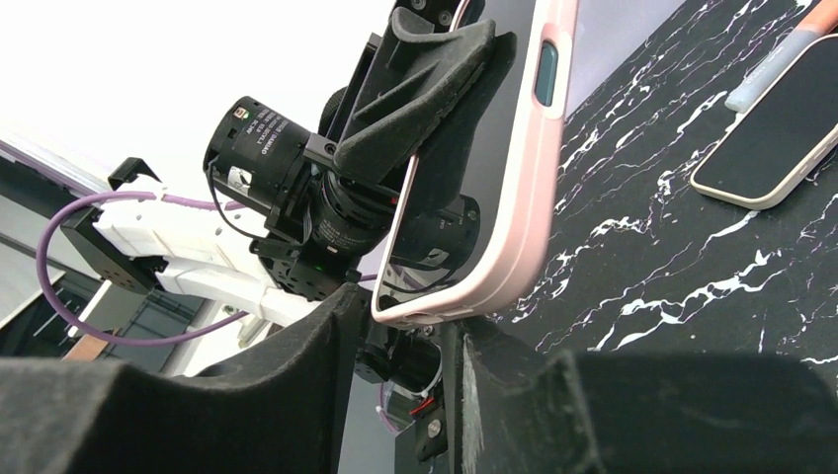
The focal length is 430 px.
how much distance between gripper fingers and the phone at [781, 138]
Answer in cm.
=> 33.8 centimetres.
